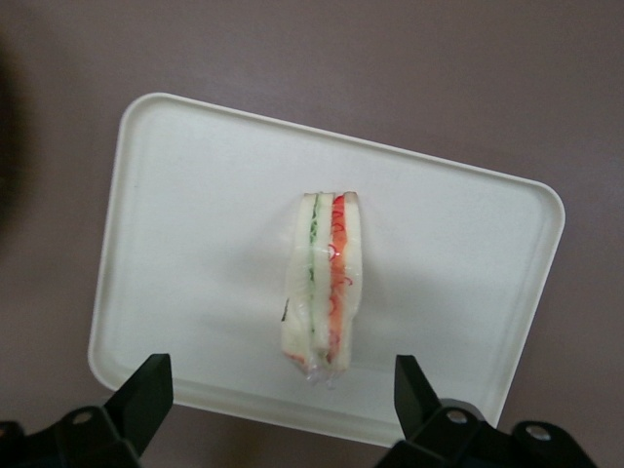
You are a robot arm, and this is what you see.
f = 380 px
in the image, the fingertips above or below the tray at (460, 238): below
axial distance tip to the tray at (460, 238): 17.1 cm
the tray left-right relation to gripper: right
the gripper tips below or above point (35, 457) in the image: above
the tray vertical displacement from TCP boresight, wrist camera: up by 2.5 cm
